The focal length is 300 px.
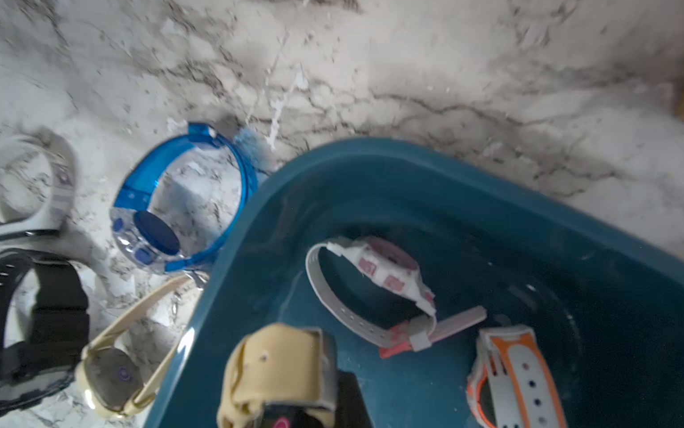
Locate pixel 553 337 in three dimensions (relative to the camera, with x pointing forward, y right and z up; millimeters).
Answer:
(145, 98, -54)

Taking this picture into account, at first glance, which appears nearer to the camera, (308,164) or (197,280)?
(308,164)

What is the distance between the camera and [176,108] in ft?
0.594

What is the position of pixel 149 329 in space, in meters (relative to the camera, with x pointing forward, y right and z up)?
(0.173, -0.118, -0.066)

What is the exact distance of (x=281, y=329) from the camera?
0.245 ft

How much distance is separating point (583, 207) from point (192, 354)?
18.4 centimetres

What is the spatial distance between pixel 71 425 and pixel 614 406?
291 millimetres

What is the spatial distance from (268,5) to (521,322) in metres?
0.212

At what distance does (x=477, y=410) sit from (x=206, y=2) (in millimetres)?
257

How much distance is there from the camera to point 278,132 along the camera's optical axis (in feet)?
0.568

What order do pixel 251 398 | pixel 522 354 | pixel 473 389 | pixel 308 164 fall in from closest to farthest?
pixel 251 398 → pixel 308 164 → pixel 522 354 → pixel 473 389

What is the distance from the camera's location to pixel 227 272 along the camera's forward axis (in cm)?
10.1

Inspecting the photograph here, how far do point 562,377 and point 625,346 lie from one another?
31 millimetres

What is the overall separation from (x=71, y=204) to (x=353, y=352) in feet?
0.660

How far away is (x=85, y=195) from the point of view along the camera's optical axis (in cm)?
18.4

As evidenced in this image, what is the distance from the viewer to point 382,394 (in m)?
0.153

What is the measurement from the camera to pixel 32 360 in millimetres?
135

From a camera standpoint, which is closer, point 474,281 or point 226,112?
point 474,281

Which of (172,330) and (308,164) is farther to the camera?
(172,330)

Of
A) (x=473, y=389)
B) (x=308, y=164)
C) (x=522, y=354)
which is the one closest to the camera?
(x=308, y=164)

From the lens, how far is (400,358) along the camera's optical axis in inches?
6.04

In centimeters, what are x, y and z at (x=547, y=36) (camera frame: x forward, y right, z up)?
(16.2, 10.3, 8.3)

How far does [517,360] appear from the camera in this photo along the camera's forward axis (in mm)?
119
